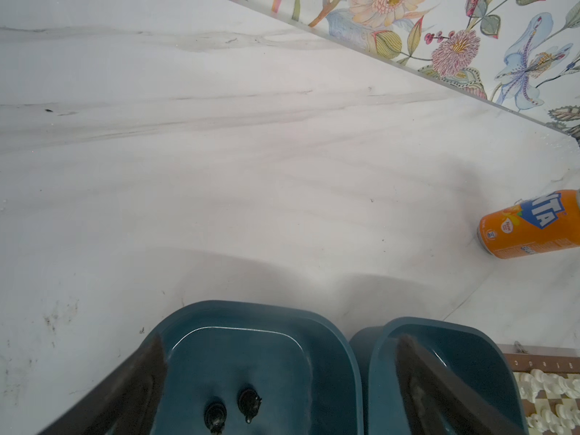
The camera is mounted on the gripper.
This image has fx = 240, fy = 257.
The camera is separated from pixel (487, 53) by 50cm.
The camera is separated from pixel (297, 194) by 30cm.
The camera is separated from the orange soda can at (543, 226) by 31cm.
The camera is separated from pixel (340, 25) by 45cm.
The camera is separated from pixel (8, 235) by 20cm.
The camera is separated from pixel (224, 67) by 33cm.
